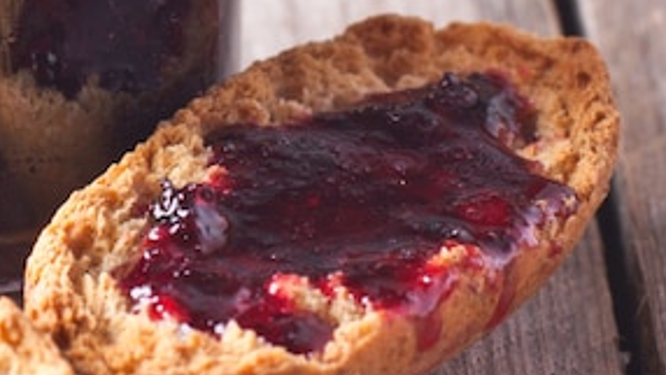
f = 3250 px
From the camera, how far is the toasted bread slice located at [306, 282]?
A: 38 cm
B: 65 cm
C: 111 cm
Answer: A
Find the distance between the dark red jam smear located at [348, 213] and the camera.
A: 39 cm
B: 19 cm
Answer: A
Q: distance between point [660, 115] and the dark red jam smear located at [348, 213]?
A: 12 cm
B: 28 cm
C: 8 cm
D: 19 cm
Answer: C
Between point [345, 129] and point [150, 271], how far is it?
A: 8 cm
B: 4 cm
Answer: B
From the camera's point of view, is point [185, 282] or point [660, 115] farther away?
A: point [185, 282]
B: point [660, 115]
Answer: B
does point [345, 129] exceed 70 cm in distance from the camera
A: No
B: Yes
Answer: A
